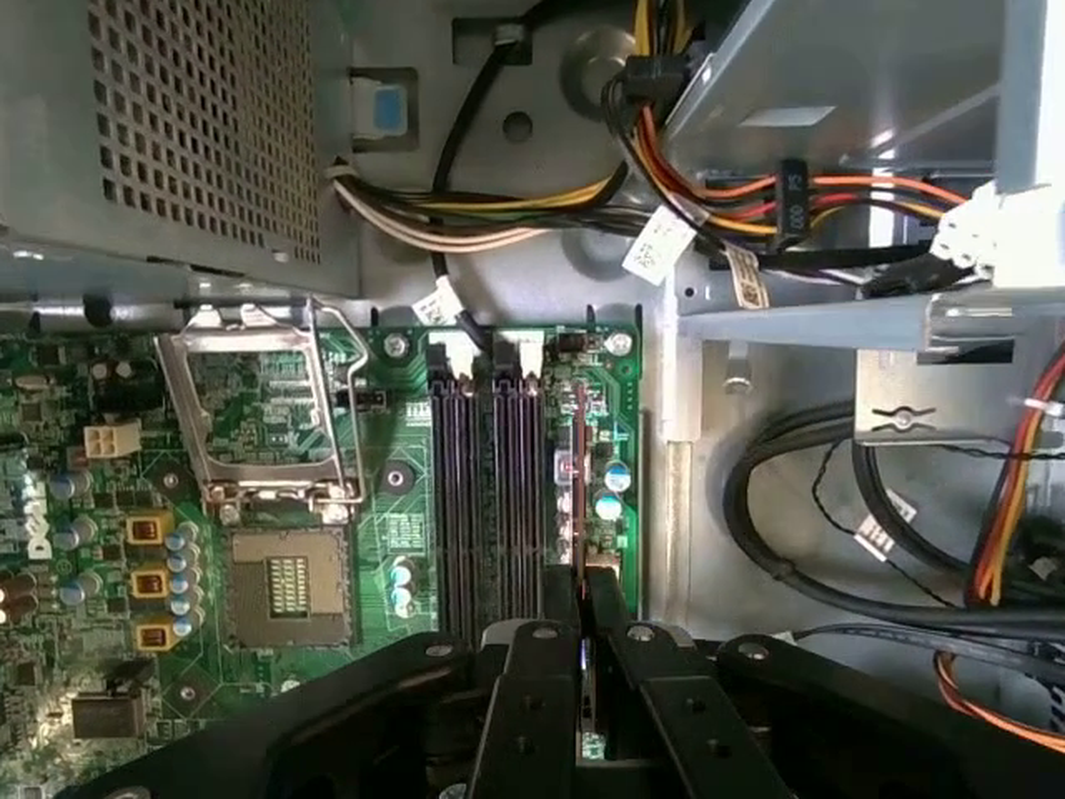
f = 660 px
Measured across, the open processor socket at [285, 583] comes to 0.04 metres.
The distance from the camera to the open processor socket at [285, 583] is 0.22 metres.
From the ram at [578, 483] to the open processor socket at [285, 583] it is 0.10 metres.
